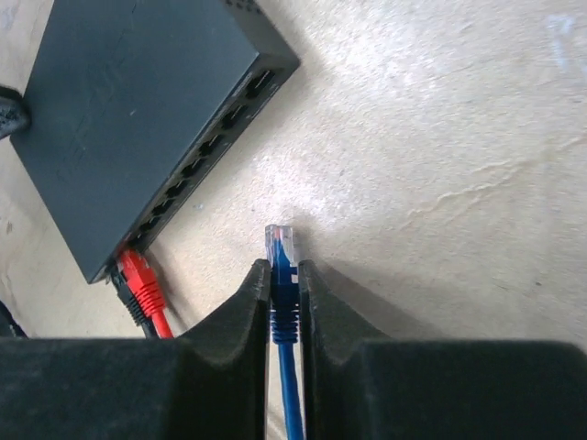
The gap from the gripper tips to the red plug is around 88 millimeters.
